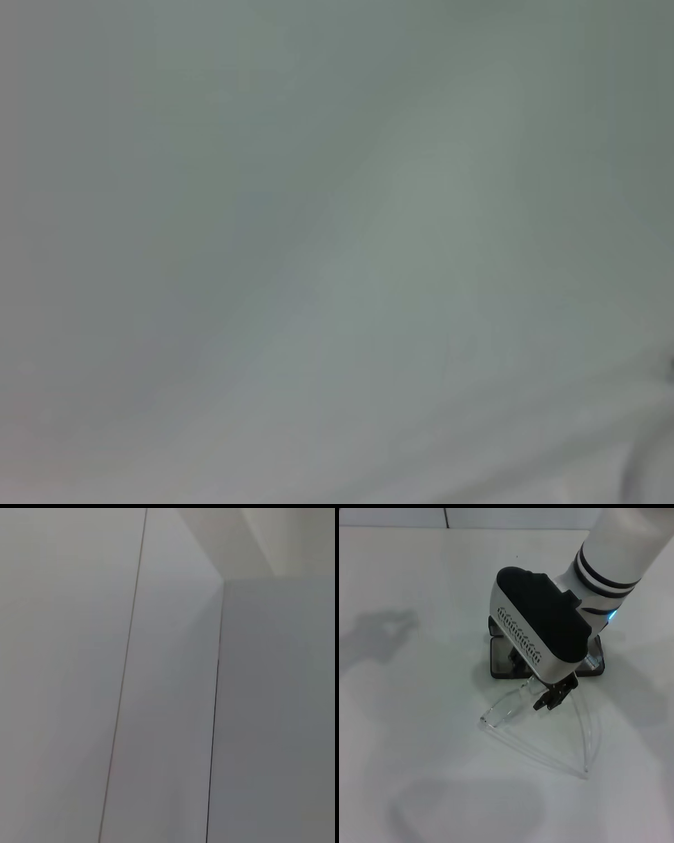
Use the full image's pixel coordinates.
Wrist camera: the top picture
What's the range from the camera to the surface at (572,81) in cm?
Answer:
25.5 cm
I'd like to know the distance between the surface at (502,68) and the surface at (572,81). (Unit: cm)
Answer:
1.4 cm
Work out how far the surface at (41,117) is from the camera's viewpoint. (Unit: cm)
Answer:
24.1 cm
